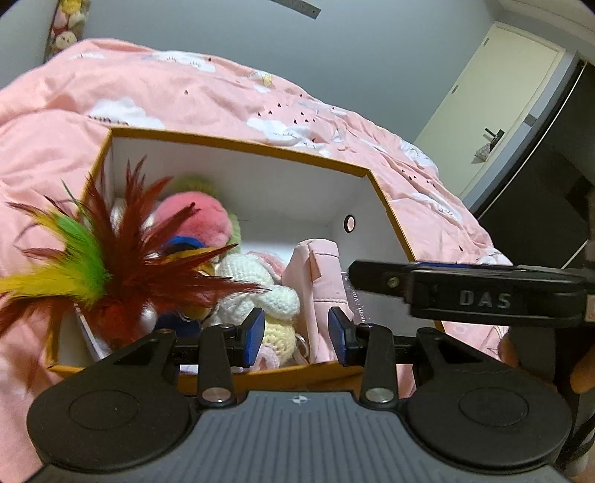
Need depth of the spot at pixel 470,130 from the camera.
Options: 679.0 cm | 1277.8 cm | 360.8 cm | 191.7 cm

191.7 cm

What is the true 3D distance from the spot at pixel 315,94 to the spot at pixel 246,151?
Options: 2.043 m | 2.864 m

2.043 m

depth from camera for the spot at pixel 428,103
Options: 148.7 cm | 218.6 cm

218.6 cm

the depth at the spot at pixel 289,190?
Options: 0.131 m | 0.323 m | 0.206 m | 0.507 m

0.323 m

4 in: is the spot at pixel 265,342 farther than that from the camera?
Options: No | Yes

Yes

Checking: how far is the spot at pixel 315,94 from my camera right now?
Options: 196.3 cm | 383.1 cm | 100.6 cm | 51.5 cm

196.3 cm

